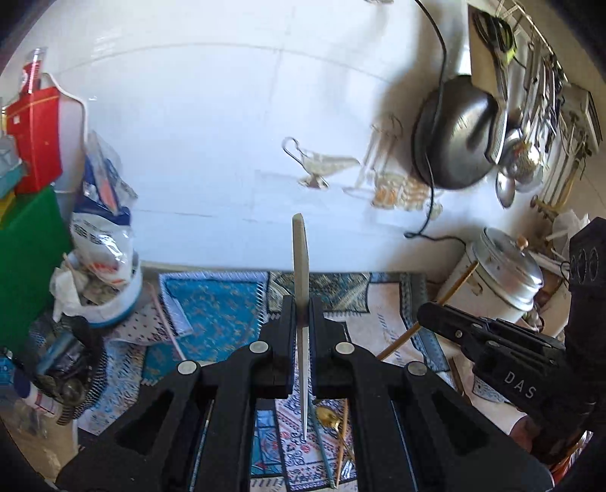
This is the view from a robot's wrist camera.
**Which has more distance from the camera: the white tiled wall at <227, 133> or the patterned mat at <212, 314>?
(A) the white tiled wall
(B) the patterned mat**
B

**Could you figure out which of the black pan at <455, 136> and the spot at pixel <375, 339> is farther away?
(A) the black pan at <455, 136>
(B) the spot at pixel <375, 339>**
B

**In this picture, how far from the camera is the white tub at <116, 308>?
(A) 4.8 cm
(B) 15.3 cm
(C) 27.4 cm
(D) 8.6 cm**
C

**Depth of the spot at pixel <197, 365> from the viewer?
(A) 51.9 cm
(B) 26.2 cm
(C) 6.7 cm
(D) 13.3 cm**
C

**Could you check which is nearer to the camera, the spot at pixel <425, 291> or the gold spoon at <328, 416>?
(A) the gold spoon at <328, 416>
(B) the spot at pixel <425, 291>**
A

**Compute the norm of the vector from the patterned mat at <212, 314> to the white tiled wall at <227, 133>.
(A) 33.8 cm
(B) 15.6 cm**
A

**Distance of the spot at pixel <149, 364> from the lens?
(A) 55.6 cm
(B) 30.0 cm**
B

